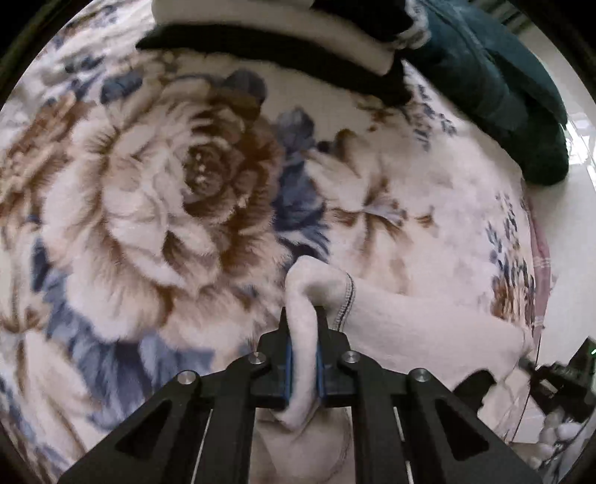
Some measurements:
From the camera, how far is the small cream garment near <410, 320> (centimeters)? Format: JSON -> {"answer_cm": 13.0}
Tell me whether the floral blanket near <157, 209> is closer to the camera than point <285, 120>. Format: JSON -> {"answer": true}
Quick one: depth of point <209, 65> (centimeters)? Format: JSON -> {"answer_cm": 15.3}
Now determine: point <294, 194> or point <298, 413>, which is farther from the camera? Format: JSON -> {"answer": "point <294, 194>"}
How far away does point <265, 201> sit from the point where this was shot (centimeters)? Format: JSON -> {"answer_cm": 15.1}
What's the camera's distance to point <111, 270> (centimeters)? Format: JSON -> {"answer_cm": 10.0}
